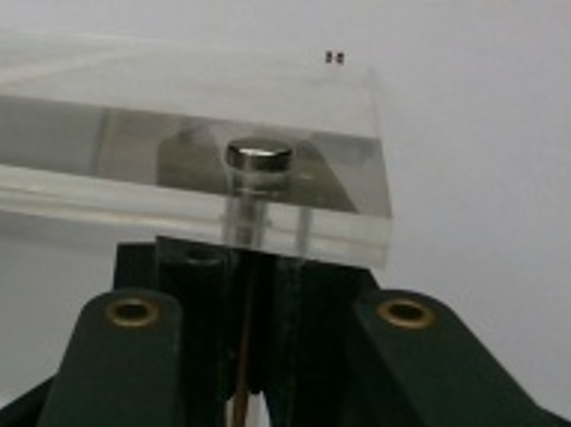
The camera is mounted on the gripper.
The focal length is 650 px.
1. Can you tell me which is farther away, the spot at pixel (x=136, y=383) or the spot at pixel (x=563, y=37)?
spot at pixel (x=563, y=37)
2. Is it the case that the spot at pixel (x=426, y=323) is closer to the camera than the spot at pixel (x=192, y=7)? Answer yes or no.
yes
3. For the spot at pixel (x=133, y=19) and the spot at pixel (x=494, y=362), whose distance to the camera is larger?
spot at pixel (x=133, y=19)
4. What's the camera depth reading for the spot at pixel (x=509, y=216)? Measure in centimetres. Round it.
24
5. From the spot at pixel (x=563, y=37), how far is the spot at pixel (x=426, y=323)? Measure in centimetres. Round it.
28
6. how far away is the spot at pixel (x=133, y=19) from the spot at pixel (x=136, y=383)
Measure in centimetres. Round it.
29
